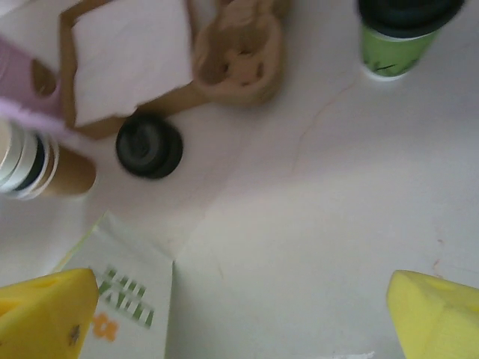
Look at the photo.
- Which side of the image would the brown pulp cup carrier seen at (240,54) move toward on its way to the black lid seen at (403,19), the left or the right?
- right
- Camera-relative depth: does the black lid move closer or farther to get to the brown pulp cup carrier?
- farther
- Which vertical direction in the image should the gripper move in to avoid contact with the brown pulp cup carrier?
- down
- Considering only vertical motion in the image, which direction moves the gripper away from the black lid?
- down
